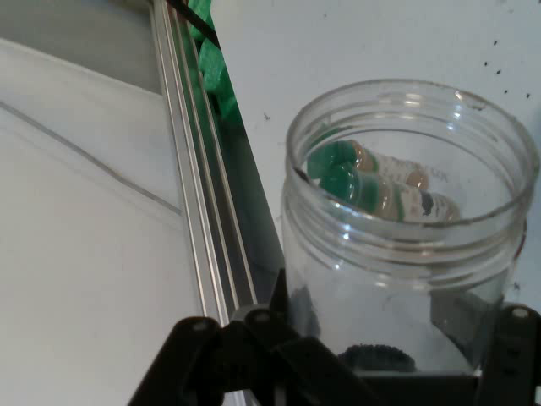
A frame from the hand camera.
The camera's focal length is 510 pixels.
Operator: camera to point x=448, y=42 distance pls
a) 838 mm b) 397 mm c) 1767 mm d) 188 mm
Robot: b
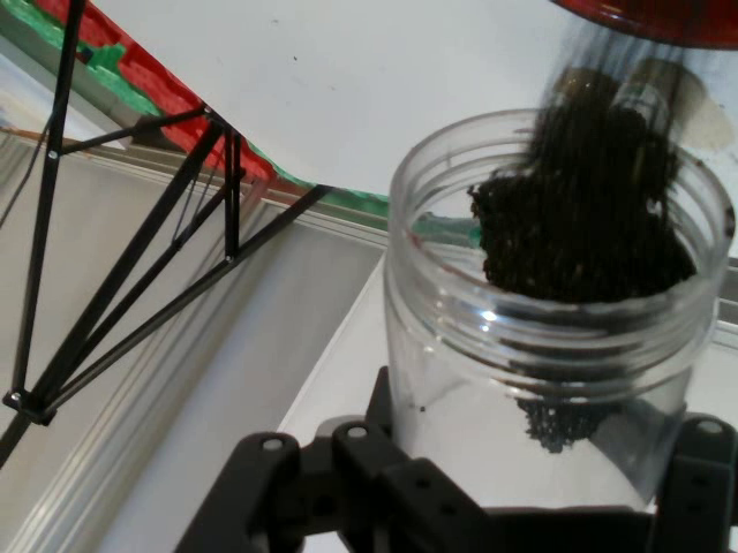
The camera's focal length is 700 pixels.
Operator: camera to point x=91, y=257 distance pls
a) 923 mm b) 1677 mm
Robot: b
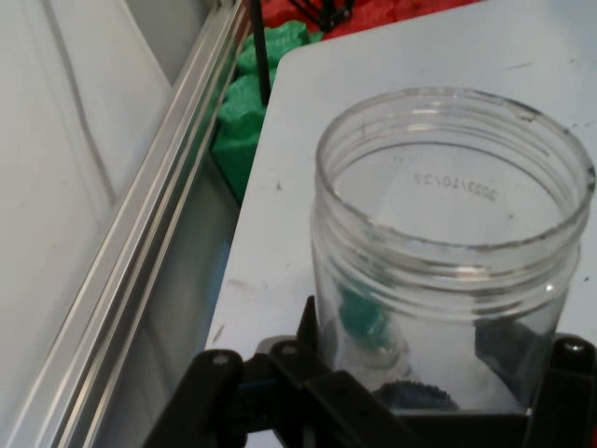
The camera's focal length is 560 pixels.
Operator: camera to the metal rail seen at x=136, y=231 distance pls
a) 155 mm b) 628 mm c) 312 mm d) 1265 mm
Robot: b
